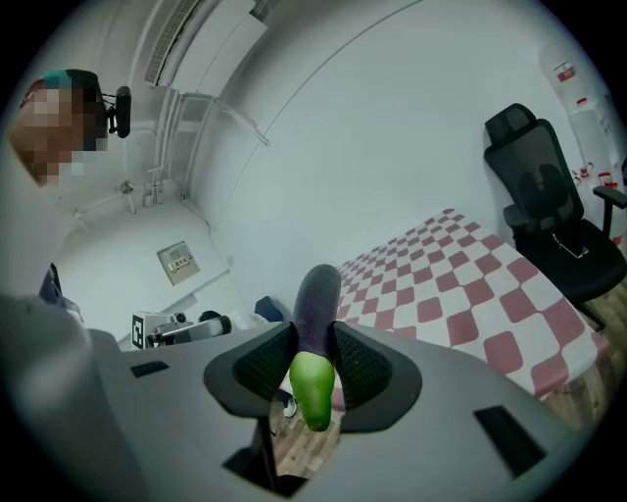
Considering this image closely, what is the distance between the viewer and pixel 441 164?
529mm

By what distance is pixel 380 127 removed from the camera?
59.1 cm

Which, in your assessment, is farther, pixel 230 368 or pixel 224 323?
pixel 224 323

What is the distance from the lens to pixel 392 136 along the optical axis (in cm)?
58.4

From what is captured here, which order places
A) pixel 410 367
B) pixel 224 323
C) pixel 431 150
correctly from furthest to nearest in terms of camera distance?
pixel 431 150 → pixel 224 323 → pixel 410 367

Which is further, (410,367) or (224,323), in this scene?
(224,323)

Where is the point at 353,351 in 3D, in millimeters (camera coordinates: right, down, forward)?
(25, 67, 81)

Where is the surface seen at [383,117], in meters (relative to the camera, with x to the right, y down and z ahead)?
(0.348, -0.653, 0.562)

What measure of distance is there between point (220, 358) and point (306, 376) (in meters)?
0.060

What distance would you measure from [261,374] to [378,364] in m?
0.067

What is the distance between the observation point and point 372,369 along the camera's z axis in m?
0.064

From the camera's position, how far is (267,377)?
75mm

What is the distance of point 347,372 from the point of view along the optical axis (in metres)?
0.083

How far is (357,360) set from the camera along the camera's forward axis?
7.7 centimetres

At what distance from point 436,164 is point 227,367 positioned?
915 millimetres

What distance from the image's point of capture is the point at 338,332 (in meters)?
0.099

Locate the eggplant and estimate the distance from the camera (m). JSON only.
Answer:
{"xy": [315, 309], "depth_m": 0.110}

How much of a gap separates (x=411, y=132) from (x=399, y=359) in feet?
2.917
